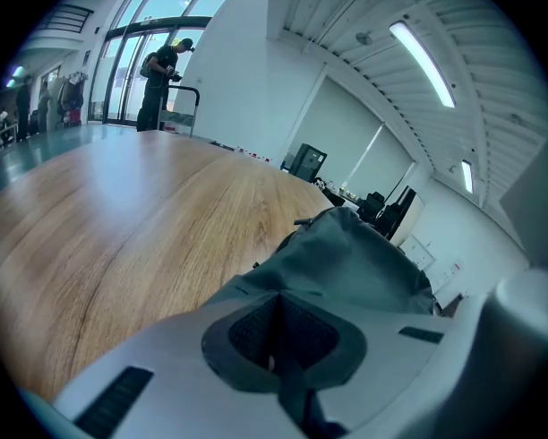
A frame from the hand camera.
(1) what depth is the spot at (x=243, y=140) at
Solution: approximately 7.7ft
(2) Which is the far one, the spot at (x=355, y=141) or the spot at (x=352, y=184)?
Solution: the spot at (x=352, y=184)
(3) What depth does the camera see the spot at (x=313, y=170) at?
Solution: approximately 7.4ft
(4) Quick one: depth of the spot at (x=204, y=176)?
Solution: approximately 1.0ft
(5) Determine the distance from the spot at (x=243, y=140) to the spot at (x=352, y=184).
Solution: approximately 9.2ft
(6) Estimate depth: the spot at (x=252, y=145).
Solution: approximately 8.0ft
